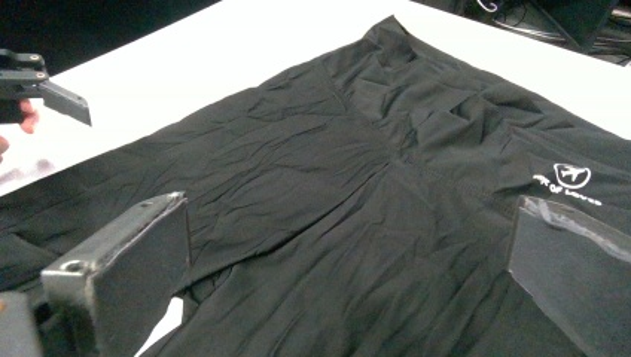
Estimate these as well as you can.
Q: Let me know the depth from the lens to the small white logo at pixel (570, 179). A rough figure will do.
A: About 0.23 m from the camera.
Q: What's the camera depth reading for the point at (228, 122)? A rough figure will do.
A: It's about 0.32 m away.
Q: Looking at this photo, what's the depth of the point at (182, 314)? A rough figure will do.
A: The depth is 0.20 m.
